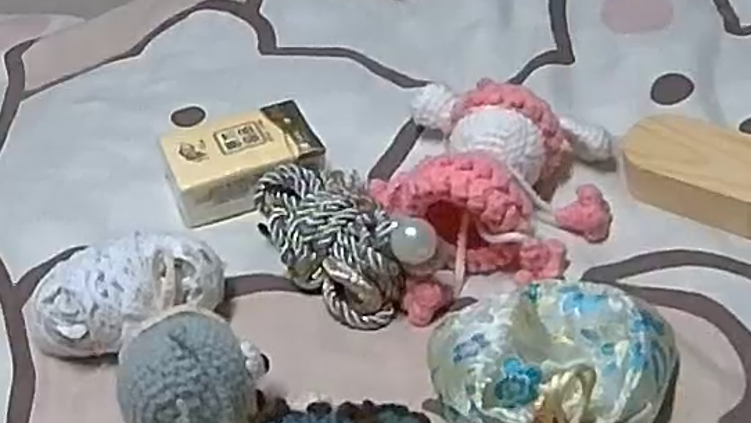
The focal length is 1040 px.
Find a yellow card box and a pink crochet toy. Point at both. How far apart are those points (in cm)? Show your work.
Yellow card box: at (212, 161), depth ≈ 47.0 cm
Pink crochet toy: at (513, 149), depth ≈ 45.4 cm
Difference in the image plane ≈ 13.9 cm
Depth difference = 47.0 - 45.4 = 1.6 cm
Straight-line distance = √(difference in the image plane² + depth difference²) = √(13.9² + 1.6²) = 14.0 cm
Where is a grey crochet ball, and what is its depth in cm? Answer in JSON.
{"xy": [182, 373], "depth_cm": 33.6}
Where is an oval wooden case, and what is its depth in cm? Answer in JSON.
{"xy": [728, 179], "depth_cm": 45.4}
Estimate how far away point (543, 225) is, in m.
0.464
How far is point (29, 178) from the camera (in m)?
0.499
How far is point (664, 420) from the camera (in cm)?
36.2
